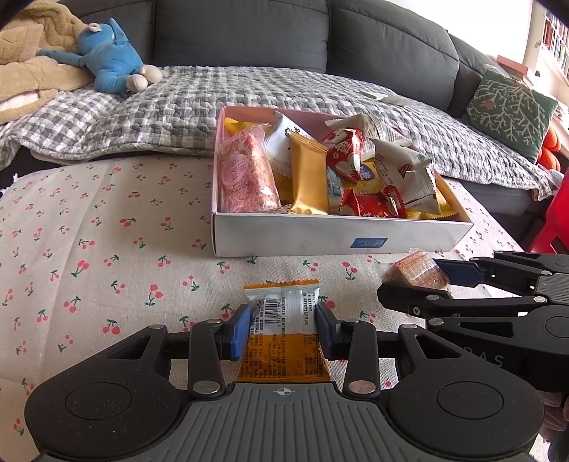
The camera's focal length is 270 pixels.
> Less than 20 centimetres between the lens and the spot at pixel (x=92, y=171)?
no
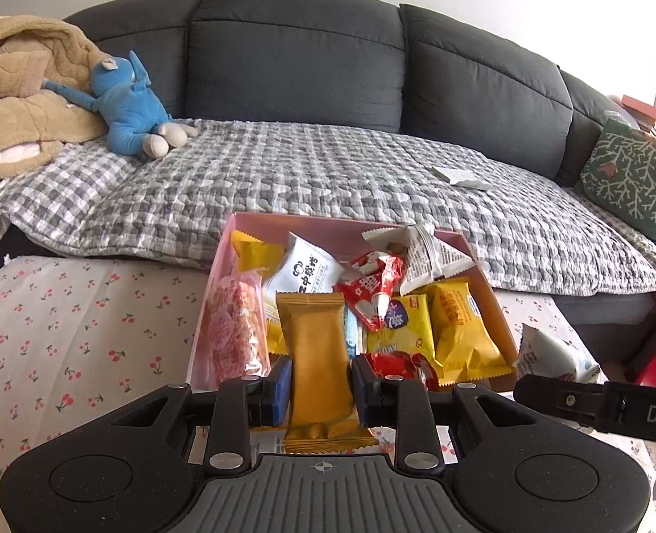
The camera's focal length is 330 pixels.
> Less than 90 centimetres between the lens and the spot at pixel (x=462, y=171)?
yes
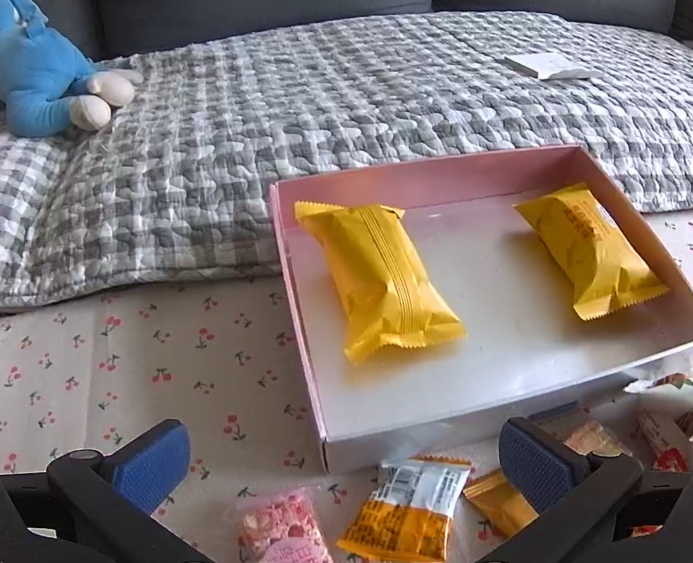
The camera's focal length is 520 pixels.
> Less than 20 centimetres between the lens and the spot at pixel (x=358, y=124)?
no
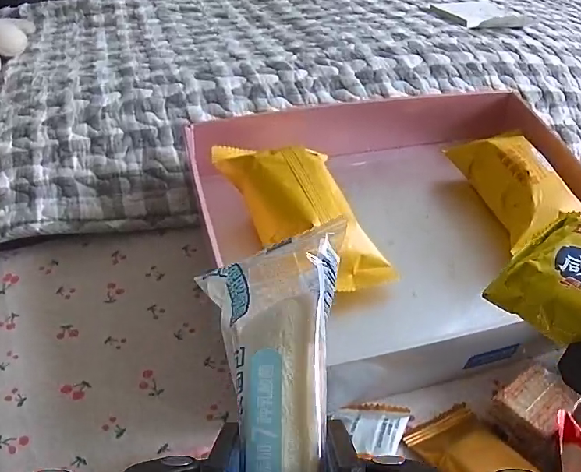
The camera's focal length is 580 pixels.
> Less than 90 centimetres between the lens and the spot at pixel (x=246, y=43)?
yes
